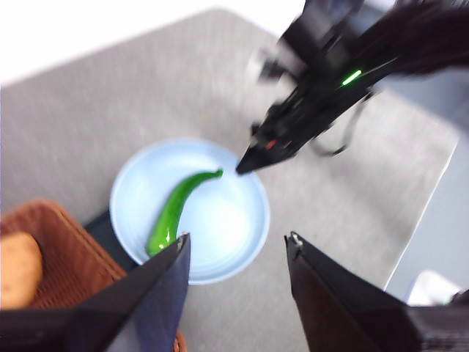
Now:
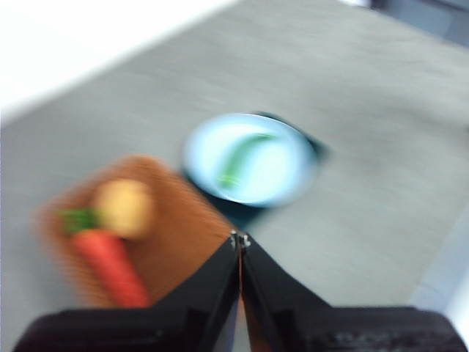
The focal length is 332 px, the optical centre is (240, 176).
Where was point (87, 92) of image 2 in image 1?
out of view
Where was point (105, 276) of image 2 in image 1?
out of view
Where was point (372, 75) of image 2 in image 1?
hidden
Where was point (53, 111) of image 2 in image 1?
out of view
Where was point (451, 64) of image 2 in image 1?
[368, 105]
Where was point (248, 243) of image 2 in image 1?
on the gripper
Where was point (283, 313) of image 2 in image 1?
on the gripper
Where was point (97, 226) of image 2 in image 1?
out of view
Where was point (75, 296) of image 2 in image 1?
out of view
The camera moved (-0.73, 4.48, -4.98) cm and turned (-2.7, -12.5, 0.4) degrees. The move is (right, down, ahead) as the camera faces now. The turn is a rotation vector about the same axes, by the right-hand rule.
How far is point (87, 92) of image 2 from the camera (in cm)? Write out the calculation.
Match in image 1: out of view, so can't triangulate
Depth: about 73.5 cm
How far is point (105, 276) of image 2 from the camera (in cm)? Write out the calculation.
Match in image 1: out of view, so can't triangulate
Depth: about 44.8 cm
